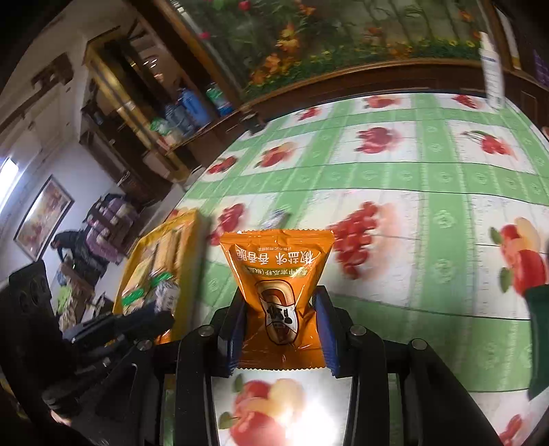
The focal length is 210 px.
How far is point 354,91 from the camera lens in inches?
34.78

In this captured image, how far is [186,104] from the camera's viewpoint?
4.403 ft

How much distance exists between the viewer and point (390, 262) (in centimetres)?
17.0

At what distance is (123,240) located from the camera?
8.712 feet

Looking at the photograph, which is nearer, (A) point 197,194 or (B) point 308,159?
(B) point 308,159

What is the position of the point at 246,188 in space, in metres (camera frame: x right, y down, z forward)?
(-0.061, -0.089, 0.379)

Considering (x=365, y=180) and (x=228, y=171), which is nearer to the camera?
(x=365, y=180)

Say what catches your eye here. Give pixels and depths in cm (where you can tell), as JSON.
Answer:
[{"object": "orange snack packet", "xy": [278, 271], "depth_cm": 10.3}, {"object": "dark green packet", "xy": [539, 329]}]

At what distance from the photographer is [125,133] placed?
2.75 meters

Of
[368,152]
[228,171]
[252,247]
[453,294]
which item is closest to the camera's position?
[252,247]

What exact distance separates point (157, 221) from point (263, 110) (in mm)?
2426

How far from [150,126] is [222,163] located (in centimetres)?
183.2

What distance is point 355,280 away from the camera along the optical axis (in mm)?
178

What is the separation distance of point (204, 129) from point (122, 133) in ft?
9.20

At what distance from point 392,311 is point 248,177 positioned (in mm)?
346

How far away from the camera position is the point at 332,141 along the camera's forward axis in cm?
34.6

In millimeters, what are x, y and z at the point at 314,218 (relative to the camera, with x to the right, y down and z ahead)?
(41, -22, 249)

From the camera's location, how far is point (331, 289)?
0.18m
